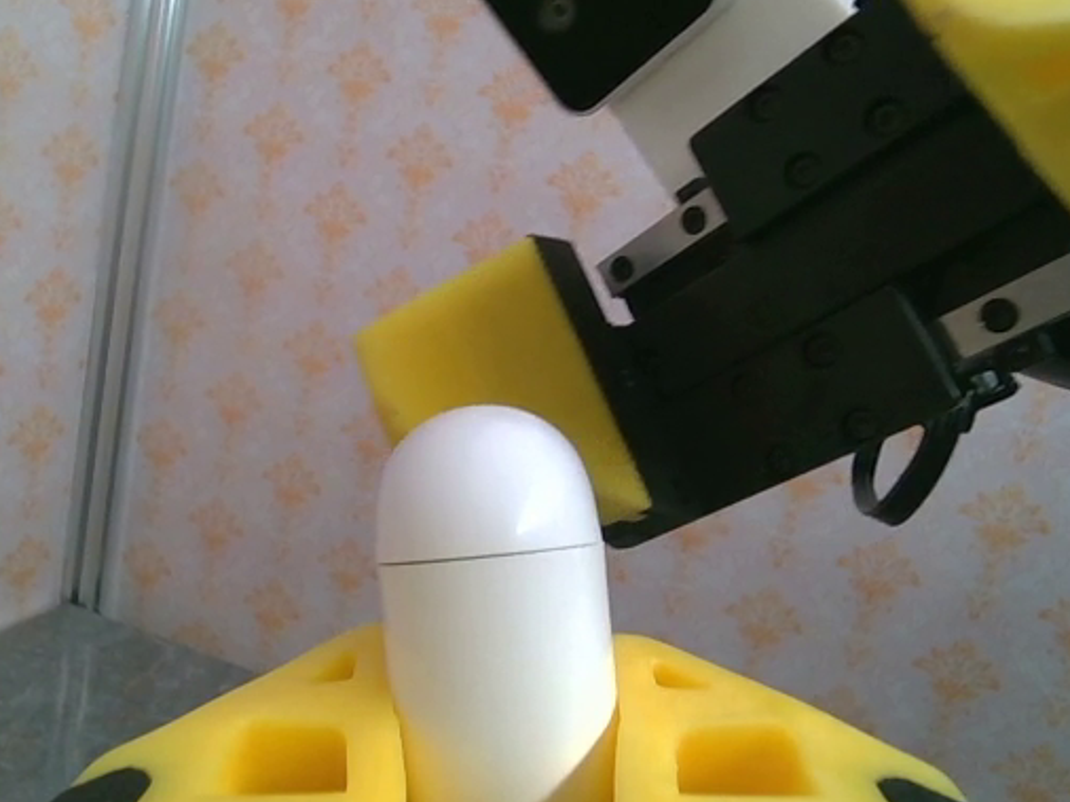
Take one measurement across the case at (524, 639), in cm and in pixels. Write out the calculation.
Actual span: about 2.0 cm
Edges: (387, 653), (610, 631)
Span in the image = sqrt((610 - 387)^2 + (653 - 631)^2) = 224 px
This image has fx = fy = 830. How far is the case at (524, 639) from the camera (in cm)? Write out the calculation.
Depth = focal length * actual span / span in the image = 830 * 2.0 / 224 = 7.4 cm
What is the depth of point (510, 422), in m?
0.08
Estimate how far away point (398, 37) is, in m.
0.70
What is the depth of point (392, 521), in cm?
7.3
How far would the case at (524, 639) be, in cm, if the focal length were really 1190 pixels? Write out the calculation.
Depth = focal length * actual span / span in the image = 1190 * 2.0 / 224 = 10.6 cm
